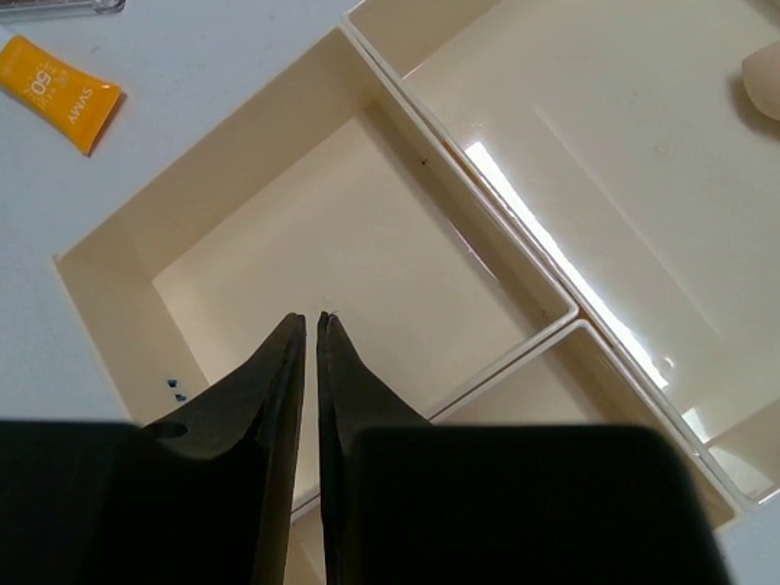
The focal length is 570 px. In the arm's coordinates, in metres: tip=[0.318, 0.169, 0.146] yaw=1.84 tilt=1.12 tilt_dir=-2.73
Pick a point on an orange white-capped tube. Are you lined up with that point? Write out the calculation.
Orange white-capped tube: pixel (77, 101)
Going straight down, the gripper lands at: (394, 354)
Error right in the image: about -0.191 m
Error up in the image: about 0.150 m
Image right, in the arm's axes = (cos(yaw), sin(yaw)) = (cos(1.84), sin(1.84)) = (-0.266, 0.964)
Image up, in the arm's axes = (-sin(yaw), cos(yaw)) = (-0.964, -0.266)
Move = error right * image right + error up * image up = -0.191 * (-0.266, 0.964) + 0.150 * (-0.964, -0.266) = (-0.094, -0.224) m
Target = tip + move = (0.318, 0.169) + (-0.094, -0.224) = (0.224, -0.055) m
Length of the move = sqrt((-0.094)^2 + (-0.224)^2) = 0.243 m
Lined up (within 0.02 m)? 0.243 >= 0.02, so no
